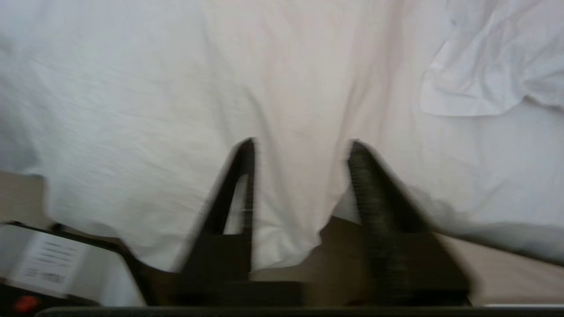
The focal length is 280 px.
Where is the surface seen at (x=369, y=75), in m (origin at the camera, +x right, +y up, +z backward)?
(0.121, 0.121, -0.402)

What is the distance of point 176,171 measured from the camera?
0.319m

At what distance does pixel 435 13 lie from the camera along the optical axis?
465 mm

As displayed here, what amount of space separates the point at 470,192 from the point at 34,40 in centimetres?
54.9

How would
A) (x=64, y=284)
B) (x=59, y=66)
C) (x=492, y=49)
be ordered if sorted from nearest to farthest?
(x=59, y=66), (x=492, y=49), (x=64, y=284)

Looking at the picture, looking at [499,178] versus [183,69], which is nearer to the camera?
[183,69]

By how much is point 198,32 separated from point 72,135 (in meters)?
0.179

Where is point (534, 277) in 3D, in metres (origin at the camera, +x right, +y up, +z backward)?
(0.369, -0.173, -0.417)

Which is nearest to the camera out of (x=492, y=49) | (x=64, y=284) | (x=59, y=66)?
(x=59, y=66)

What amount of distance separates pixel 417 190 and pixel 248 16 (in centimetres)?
31.3

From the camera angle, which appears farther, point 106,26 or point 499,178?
point 499,178

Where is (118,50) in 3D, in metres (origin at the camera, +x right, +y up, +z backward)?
(-0.175, 0.117, -0.295)

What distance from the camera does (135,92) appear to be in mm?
305

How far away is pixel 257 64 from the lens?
1.051 ft

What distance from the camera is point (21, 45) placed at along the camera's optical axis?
27.3 cm

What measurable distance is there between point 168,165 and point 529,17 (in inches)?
18.41

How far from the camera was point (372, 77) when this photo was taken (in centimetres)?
40.2

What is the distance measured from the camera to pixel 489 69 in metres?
0.361

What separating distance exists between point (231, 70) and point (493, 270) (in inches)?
18.12

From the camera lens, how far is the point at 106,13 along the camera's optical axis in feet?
0.936

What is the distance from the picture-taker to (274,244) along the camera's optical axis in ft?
1.283

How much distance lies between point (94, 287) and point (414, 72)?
2.171 ft
